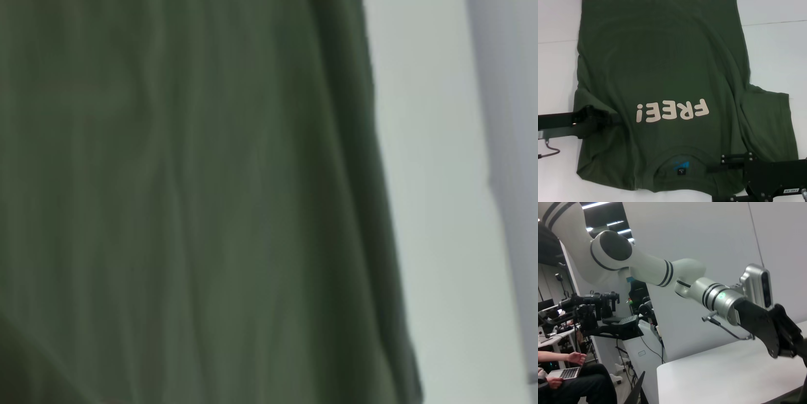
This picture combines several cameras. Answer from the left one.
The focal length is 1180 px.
Need depth of the shirt at (22, 114) from the camera.

Close to 0.288 m.

Need depth of the spot at pixel (30, 163) from the camera.

Close to 0.286 m.

Need depth of the spot at pixel (468, 289) from the camera.

Close to 0.724 m.

Need depth of the spot at pixel (117, 197) from the camera.

Close to 0.323 m.

